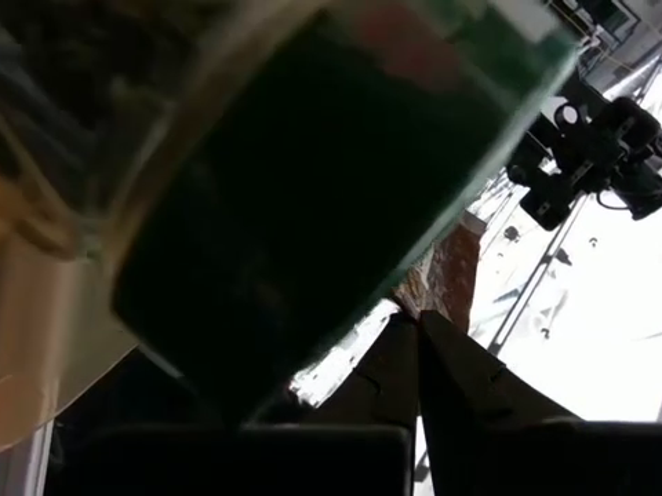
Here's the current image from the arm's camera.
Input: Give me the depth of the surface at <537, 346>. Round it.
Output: ~2.8 m
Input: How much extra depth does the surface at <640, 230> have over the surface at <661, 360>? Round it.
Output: ~0.5 m
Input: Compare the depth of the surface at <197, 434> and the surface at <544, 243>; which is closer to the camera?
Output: The surface at <197, 434>
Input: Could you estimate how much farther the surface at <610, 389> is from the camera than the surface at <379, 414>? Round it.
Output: ~2.3 m
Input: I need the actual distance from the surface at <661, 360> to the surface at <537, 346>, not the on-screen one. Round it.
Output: ~0.7 m
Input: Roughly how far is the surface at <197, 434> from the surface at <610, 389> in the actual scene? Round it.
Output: ~2.9 m
